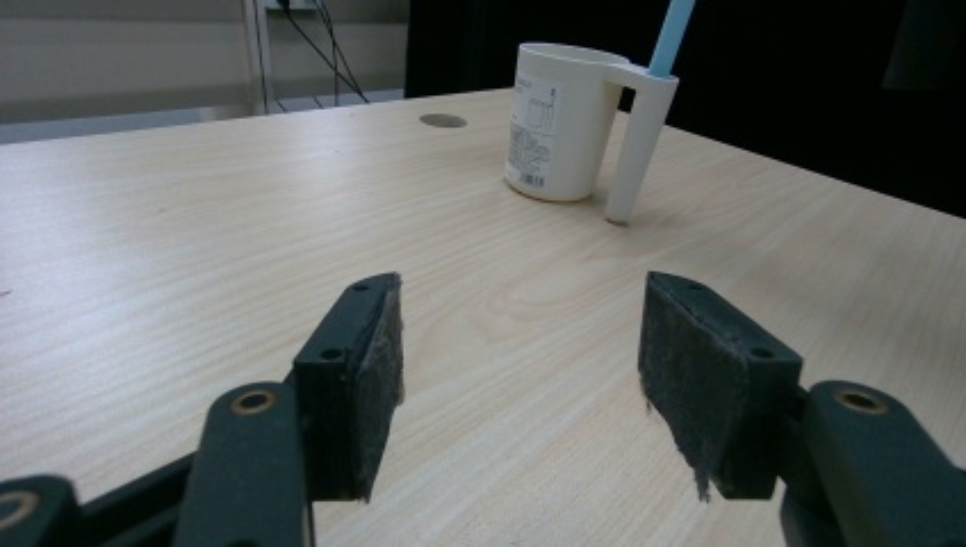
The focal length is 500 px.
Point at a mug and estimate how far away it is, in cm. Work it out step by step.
Pixel: (572, 83)
Endpoints: (513, 107), (652, 149)
Size in pixels = sqrt((652 - 513)^2 + (149 - 107)^2) = 145 px
Actual size: about 9.6 cm
Depth = focal length * actual size / size in pixels = 500 * 9.6 / 145 = 33.1 cm
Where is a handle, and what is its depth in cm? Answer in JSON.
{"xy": [652, 87], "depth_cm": 28.4}
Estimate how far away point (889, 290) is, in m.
0.310
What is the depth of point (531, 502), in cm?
15.6
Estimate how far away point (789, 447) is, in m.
0.067
